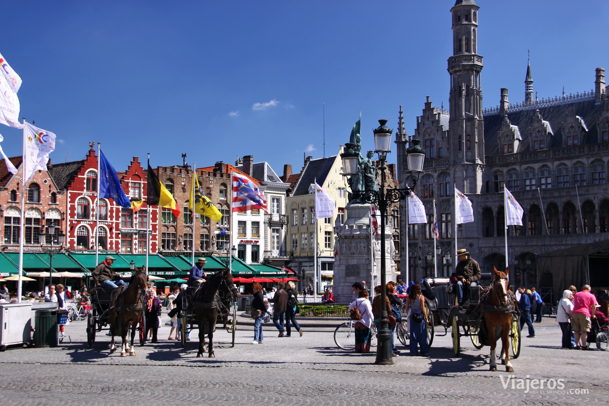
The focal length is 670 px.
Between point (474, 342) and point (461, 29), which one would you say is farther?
point (461, 29)

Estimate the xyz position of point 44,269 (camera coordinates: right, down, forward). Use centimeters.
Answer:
(-1729, 440, 4441)

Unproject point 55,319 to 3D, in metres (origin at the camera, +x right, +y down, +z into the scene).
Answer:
(-6.41, 2.99, 17.14)

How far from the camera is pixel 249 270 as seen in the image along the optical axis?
5291 centimetres

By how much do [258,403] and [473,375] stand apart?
445 centimetres

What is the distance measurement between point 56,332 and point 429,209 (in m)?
43.8

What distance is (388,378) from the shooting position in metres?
11.7

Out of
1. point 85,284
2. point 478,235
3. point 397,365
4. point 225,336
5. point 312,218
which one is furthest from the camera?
point 312,218

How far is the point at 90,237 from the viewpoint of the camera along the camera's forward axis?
5197cm

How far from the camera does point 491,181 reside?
2202 inches

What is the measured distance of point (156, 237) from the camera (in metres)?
56.6

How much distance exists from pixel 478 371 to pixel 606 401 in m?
3.09

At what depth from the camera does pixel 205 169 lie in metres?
66.2

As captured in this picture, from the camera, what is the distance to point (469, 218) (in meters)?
42.2

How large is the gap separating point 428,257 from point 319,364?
143ft

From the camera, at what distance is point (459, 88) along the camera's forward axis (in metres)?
55.3

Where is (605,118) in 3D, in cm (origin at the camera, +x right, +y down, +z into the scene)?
(2294, -647, 5075)

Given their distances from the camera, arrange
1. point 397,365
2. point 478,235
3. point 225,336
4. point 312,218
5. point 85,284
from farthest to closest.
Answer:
point 312,218
point 478,235
point 85,284
point 225,336
point 397,365

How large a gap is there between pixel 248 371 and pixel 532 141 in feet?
155

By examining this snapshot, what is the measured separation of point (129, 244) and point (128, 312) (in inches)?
1640

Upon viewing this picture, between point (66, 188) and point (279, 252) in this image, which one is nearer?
point (66, 188)

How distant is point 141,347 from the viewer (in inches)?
659
